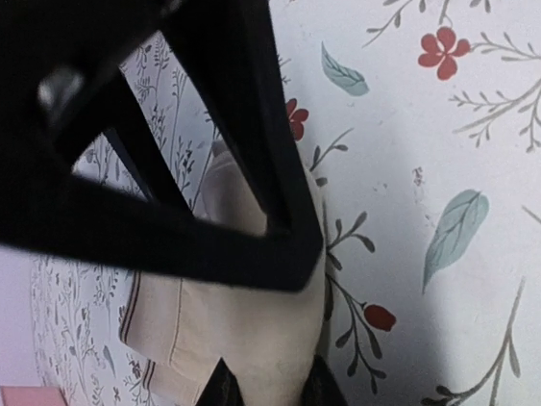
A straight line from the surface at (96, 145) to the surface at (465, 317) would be 30.4 cm long.
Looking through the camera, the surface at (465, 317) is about 7.5 cm away.
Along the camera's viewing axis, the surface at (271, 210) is 7.2 cm out.
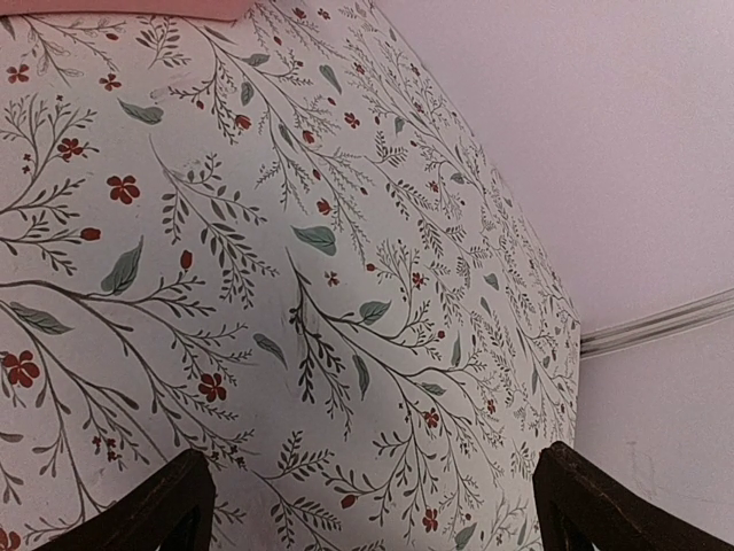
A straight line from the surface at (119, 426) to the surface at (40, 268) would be 7.4 cm long.
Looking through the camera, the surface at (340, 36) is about 34.2 cm away.
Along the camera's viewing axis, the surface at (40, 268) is 12.3 cm out.
